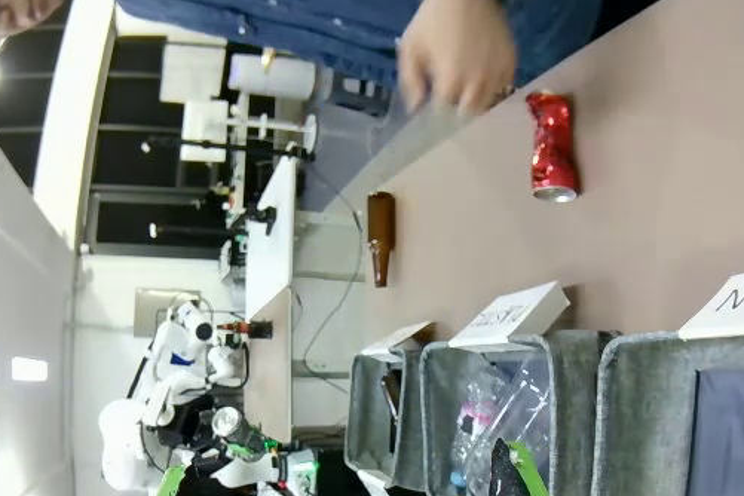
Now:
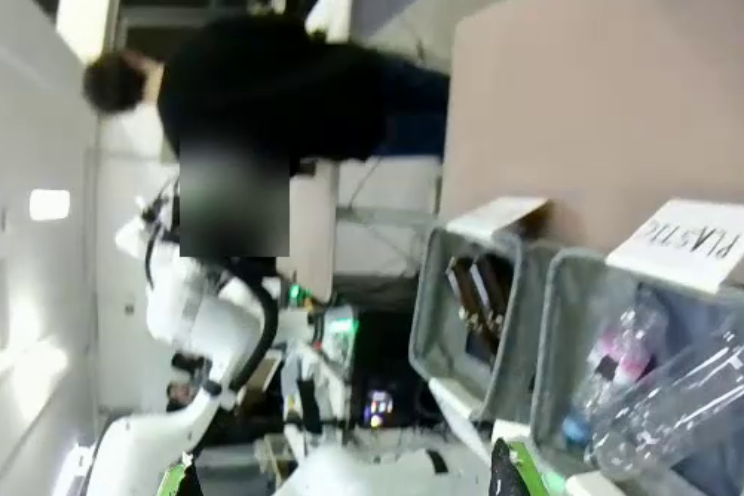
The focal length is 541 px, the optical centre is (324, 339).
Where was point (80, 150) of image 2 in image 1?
[57, 318]
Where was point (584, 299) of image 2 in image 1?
[452, 382]
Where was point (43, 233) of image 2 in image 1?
[25, 396]
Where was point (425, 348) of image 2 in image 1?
[357, 452]
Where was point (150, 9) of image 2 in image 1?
[120, 188]
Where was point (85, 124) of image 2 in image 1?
[61, 296]
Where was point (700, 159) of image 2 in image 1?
[519, 264]
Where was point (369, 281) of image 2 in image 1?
[326, 430]
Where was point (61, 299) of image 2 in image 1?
[40, 460]
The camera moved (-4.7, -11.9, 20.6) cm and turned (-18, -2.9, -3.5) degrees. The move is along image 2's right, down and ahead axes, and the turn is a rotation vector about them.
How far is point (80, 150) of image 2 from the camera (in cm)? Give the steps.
Match in image 1: (57, 318)
Lens distortion: too large to triangulate
Depth by eye ≈ 457.6 cm
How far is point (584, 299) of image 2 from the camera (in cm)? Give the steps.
Match in image 1: (452, 382)
Lens distortion: too large to triangulate
Depth by eye ≈ 51.5 cm
